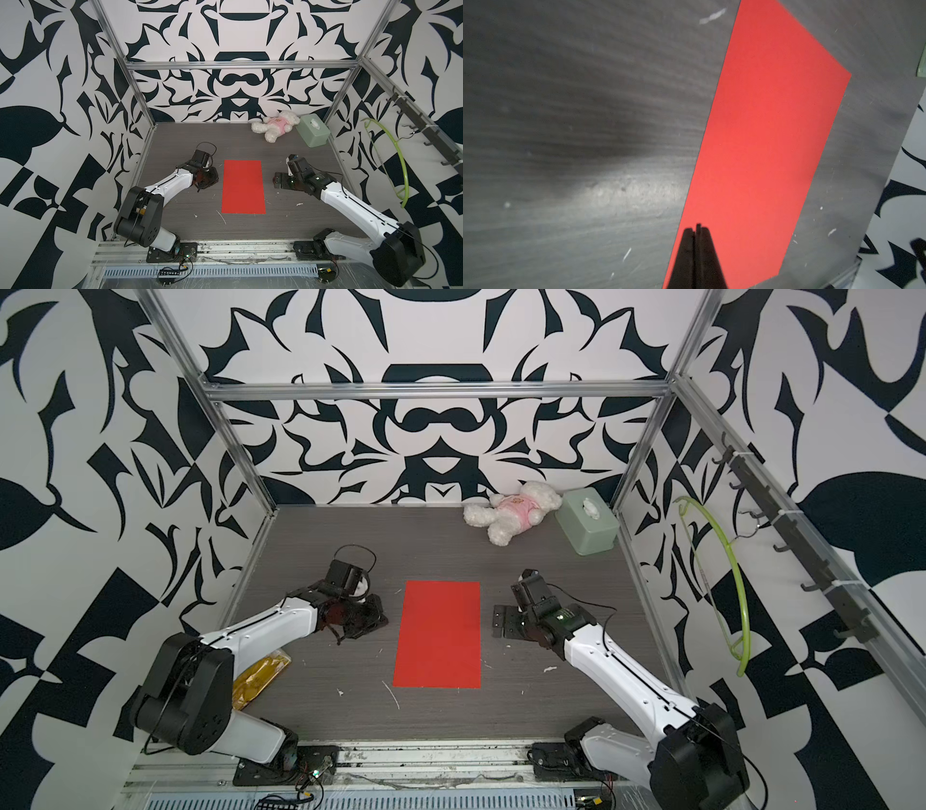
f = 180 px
(1) Is the spot at pixel 558,6 or is the spot at pixel 732,213 the farther one from the camera? Tell me briefly.
Solution: the spot at pixel 732,213
(2) Is the paper at 765,149 or is the spot at pixel 513,236 the farther one from the camera? Tell me briefly.
Solution: the paper at 765,149
(3) Is the spot at pixel 574,217 or is the spot at pixel 751,162 the farther one from the camera? Tell me briefly.
Solution: the spot at pixel 751,162
(4) Is the spot at pixel 531,41 or is the spot at pixel 818,217 the farther one from the camera? Tell me briefly.
Solution: the spot at pixel 818,217
